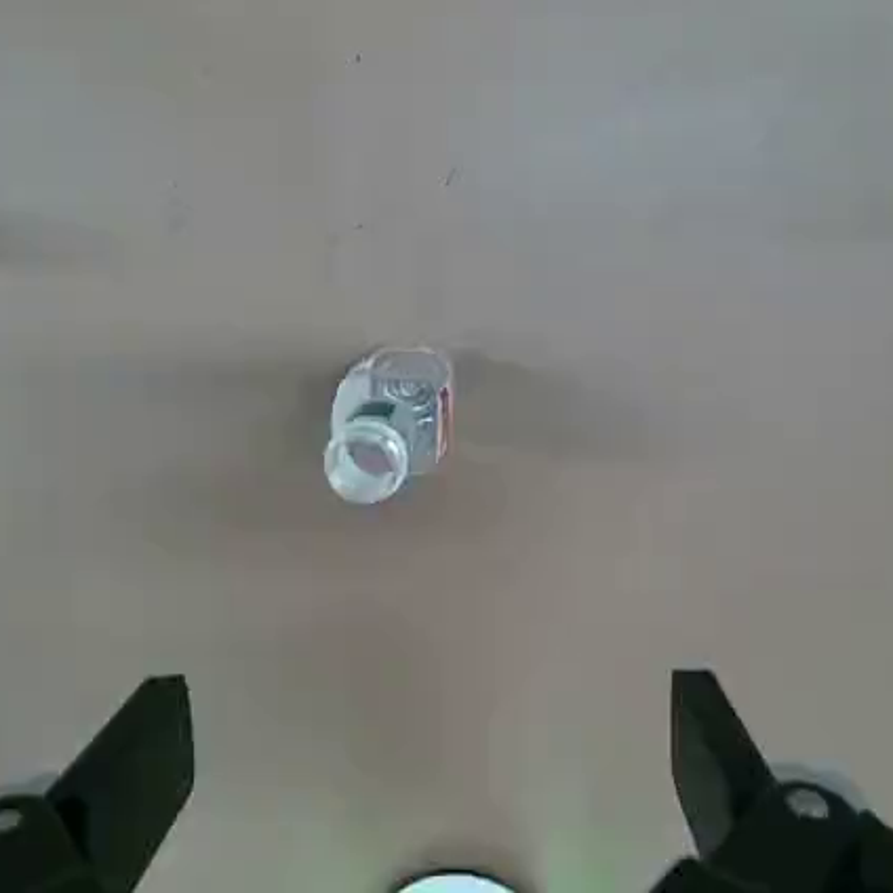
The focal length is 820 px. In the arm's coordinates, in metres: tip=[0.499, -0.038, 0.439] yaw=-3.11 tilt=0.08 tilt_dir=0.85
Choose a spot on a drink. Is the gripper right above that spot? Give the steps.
Drink: pixel (392, 399)
Where the gripper would land: (506, 361)
Offset right in the image ≈ -0.059 m
Offset up in the image ≈ -0.002 m
Image right, in the arm's axes = (cos(yaw), sin(yaw)) = (cos(-3.11), sin(-3.11)) = (-1.000, -0.032)
Image up, in the arm's axes = (-sin(yaw), cos(yaw)) = (0.032, -1.000)
Move = offset right * image right + offset up * image up = -0.059 * (-1.000, -0.032) + (-0.002) * (0.032, -1.000) = (0.059, 0.004) m
Target = tip + move = (0.499, -0.038) + (0.059, 0.004) = (0.558, -0.034) m
Distance to move = sqrt(0.059^2 + 0.004^2) = 0.059 m
Lined up (within 0.02 m)? 0.059 >= 0.02, so no
